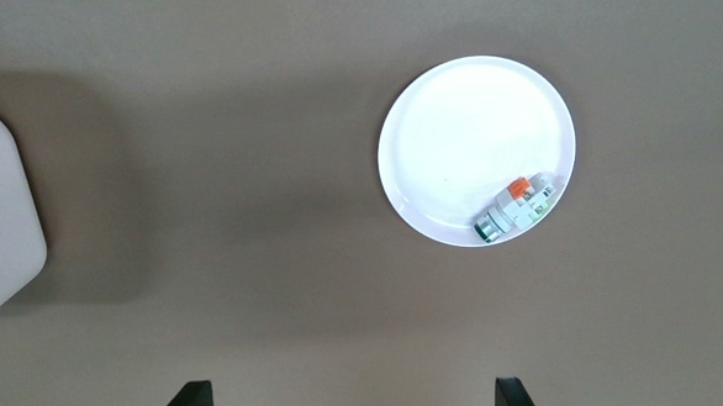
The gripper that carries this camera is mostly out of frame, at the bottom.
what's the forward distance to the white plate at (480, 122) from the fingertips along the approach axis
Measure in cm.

About 30.0 cm

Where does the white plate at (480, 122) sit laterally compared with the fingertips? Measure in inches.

4.0 in to the right

